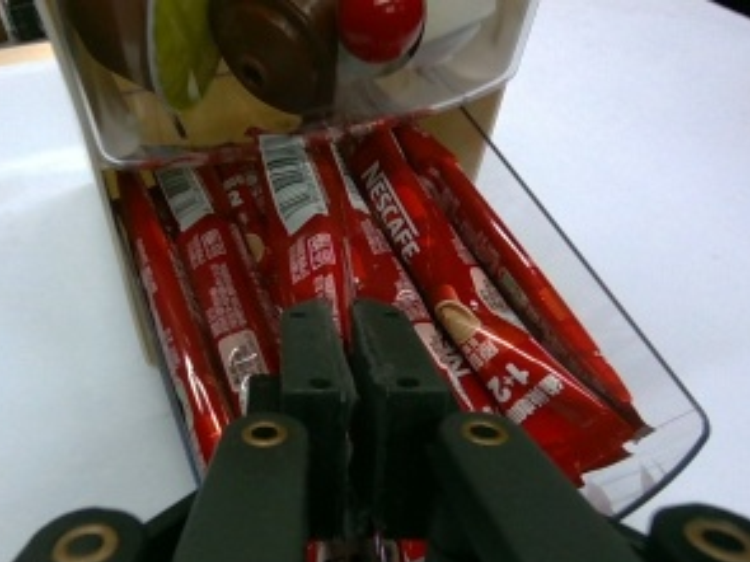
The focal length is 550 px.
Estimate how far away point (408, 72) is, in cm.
14.1
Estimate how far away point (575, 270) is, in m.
0.254
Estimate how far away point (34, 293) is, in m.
0.246
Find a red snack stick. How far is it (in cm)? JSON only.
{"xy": [174, 308], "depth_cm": 14.6}
